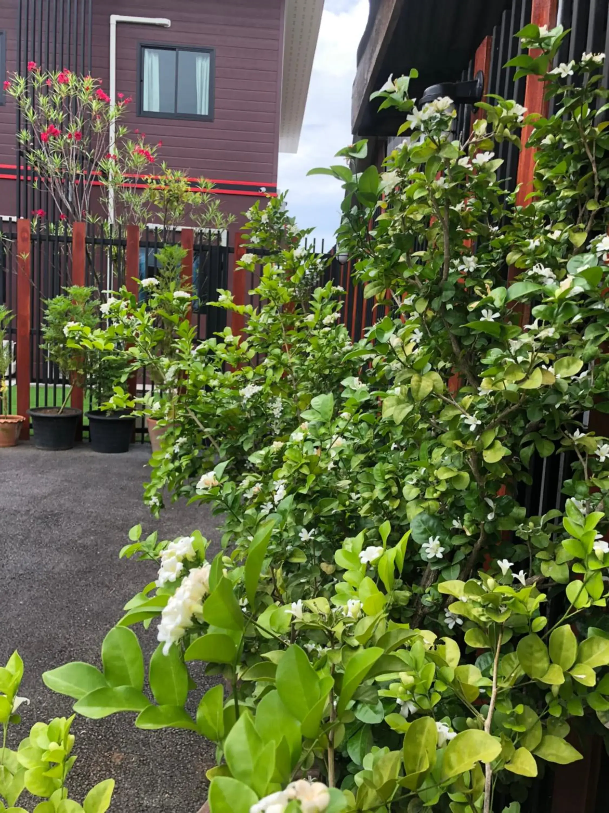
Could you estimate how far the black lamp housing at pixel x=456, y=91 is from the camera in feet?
About 10.6 ft
